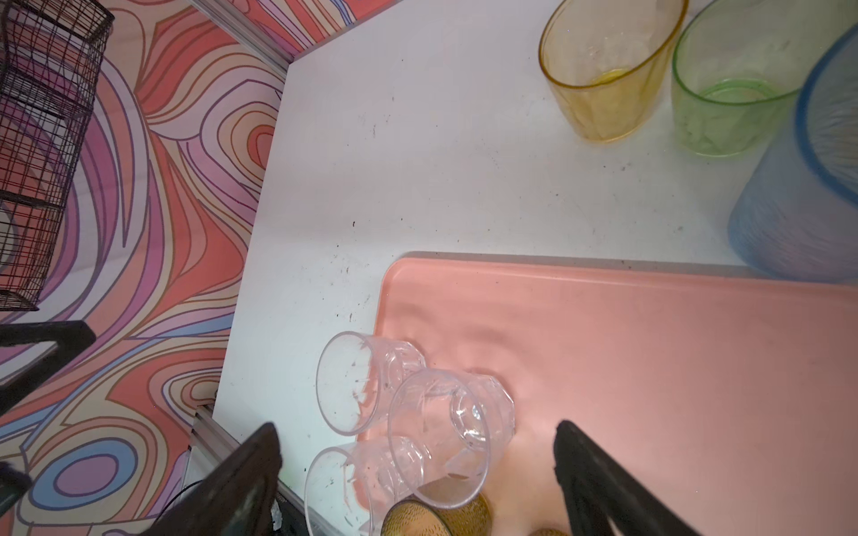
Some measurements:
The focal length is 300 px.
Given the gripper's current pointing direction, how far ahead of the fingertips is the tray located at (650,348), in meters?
0.116
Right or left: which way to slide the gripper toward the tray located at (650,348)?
right
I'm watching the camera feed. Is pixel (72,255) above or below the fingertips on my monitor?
above
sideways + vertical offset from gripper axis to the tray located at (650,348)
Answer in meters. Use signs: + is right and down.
0.177, 0.064
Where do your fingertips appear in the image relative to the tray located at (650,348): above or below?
below
